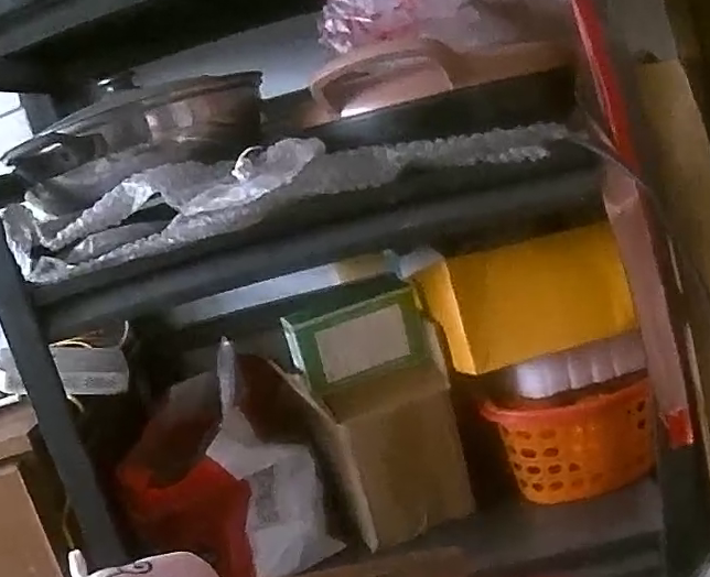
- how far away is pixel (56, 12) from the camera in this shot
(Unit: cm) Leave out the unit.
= 64.9
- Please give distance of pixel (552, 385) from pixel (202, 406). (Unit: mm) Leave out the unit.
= 385
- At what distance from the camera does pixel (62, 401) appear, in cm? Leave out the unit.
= 71.0
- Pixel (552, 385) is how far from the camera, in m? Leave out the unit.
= 0.848
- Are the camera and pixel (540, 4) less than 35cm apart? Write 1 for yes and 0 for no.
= 0
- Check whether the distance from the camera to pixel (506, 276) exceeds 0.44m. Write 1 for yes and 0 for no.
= 1
